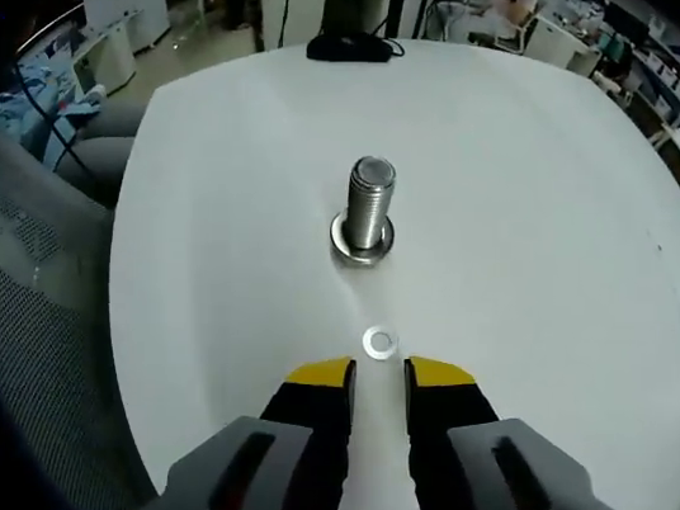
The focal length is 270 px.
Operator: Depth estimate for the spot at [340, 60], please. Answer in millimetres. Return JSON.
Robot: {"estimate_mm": 276}
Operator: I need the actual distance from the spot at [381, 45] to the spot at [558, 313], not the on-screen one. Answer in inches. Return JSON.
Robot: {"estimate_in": 14.0}
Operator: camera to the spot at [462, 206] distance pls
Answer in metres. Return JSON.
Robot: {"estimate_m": 0.181}
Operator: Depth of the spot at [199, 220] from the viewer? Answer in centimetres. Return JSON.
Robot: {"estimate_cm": 17.3}
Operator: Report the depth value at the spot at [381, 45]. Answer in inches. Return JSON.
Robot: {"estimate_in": 10.4}
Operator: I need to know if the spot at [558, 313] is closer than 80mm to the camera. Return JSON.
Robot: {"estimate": false}
